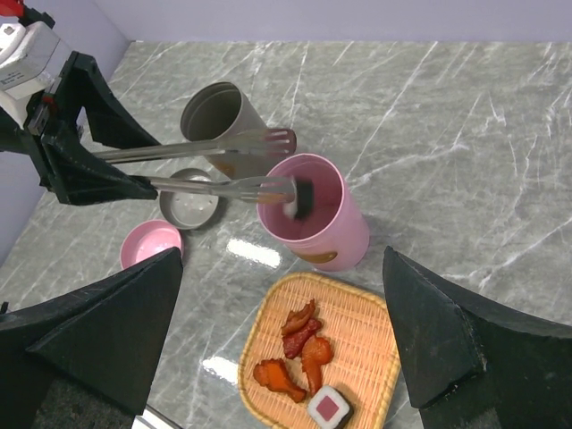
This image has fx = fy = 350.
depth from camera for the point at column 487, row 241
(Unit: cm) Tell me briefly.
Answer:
Looks like 44.8 cm.
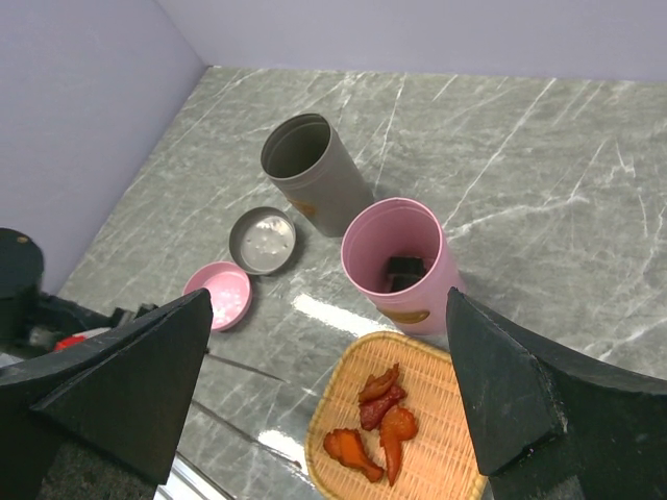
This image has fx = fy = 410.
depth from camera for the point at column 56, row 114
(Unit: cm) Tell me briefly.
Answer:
Looks like 78.9 cm.
